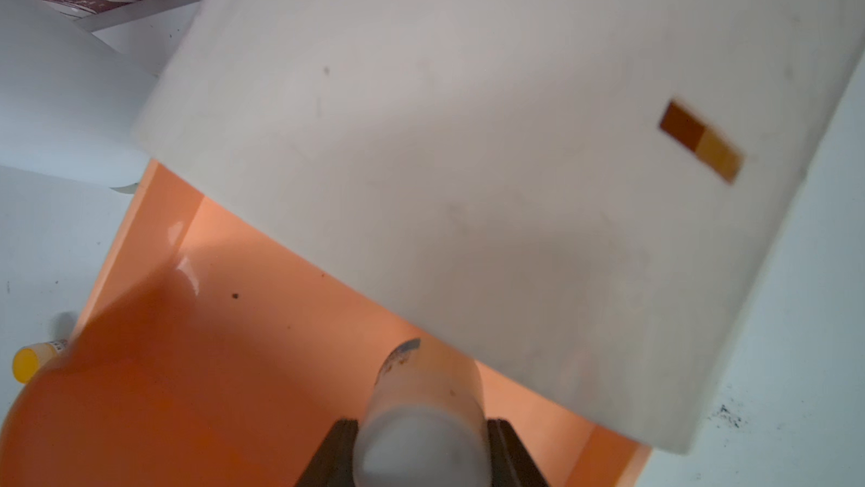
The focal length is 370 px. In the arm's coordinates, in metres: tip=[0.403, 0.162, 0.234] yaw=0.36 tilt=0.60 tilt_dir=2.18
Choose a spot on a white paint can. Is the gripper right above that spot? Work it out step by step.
White paint can: pixel (419, 471)
Going straight down, the gripper lands at: (421, 438)
Offset right in the image ≈ 0.002 m
Offset up in the image ≈ -0.001 m
Image right, in the arm's axes = (cos(yaw), sin(yaw)) = (cos(0.36), sin(0.36)) = (0.936, 0.352)
Image up, in the arm's axes = (-sin(yaw), cos(yaw)) = (-0.352, 0.936)
Move = offset right × image right + offset up × image up = 0.002 × (0.936, 0.352) + (-0.001) × (-0.352, 0.936) = (0.002, 0.000) m
New position = tip + move = (0.403, 0.162) + (0.002, 0.000) = (0.405, 0.162) m
Length of the move = √(0.002² + 0.000²) = 0.002 m
Lined up (within 0.02 m)? 0.002 < 0.02, so yes
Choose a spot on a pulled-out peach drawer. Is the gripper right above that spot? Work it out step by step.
Pulled-out peach drawer: pixel (166, 415)
Going straight down, the gripper lands at: (421, 438)
Offset right in the image ≈ -0.111 m
Offset up in the image ≈ -0.015 m (as if seen from straight overhead; perspective puts the point's pixel above the landing spot)
Image right, in the arm's axes = (cos(yaw), sin(yaw)) = (cos(0.36), sin(0.36)) = (0.936, 0.352)
Image up, in the arm's axes = (-sin(yaw), cos(yaw)) = (-0.352, 0.936)
Move = offset right × image right + offset up × image up = -0.111 × (0.936, 0.352) + (-0.015) × (-0.352, 0.936) = (-0.099, -0.053) m
New position = tip + move = (0.403, 0.162) + (-0.099, -0.053) = (0.304, 0.109) m
Length of the move = √((-0.099)² + (-0.053)²) = 0.112 m
Lined up (within 0.02 m)? 0.112 ≥ 0.02, so no
